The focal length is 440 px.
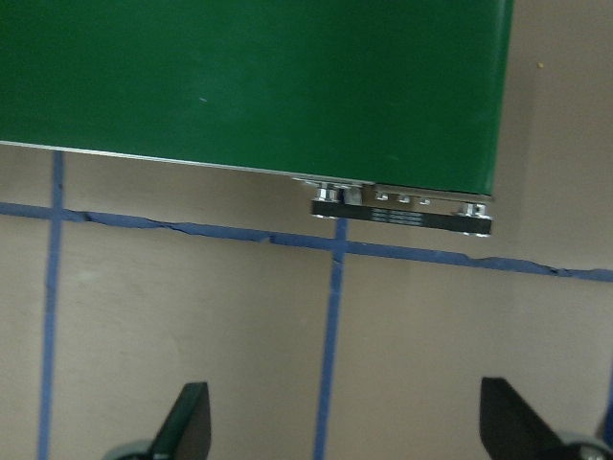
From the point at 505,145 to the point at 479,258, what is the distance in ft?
0.308

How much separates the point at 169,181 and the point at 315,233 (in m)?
0.130

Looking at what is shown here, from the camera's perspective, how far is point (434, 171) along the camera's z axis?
0.284 meters

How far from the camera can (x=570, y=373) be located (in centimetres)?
36.9

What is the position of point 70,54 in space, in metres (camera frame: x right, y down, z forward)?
(-0.160, -0.117, 0.295)

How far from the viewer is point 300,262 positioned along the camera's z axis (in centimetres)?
37.1

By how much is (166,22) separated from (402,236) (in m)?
0.235

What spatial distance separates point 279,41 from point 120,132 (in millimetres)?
121

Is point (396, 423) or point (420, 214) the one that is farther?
point (396, 423)

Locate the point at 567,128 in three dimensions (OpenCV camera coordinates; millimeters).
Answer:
(207, -81, 355)

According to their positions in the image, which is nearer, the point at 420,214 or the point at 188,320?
the point at 420,214

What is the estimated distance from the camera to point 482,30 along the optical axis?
0.916 ft

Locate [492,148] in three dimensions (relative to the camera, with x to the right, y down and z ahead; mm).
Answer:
(117, -52, 284)

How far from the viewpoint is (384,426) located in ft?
1.237

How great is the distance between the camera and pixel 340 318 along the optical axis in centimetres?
37.3

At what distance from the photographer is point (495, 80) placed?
0.917 feet

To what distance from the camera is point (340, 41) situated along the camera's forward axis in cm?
28.6

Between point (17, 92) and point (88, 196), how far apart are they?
10.2cm

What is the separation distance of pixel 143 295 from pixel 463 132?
28.4cm

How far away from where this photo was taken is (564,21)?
1.148 ft

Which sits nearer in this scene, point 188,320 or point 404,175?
point 404,175
